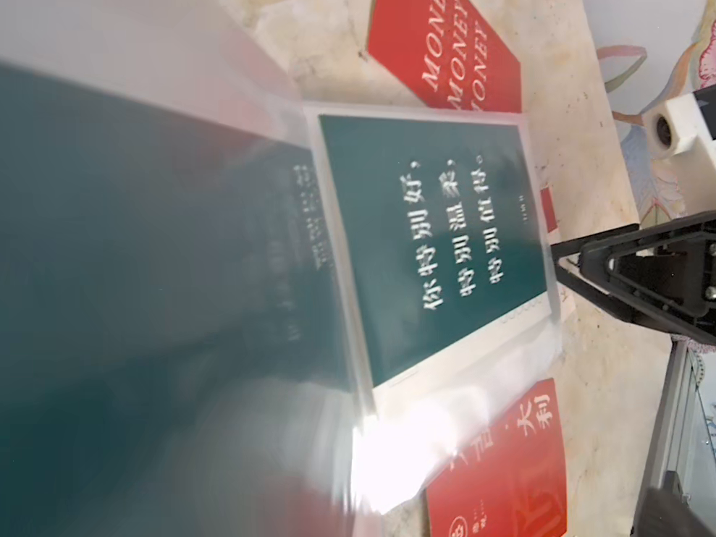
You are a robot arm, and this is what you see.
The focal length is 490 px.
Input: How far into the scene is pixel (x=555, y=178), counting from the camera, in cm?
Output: 36.3 cm
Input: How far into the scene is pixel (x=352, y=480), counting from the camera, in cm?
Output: 19.2 cm
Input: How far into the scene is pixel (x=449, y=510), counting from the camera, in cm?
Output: 22.8 cm
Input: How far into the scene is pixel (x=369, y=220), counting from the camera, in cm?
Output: 19.6 cm
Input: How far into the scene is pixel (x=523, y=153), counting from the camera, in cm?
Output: 27.0 cm
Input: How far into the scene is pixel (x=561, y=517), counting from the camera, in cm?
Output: 30.3 cm
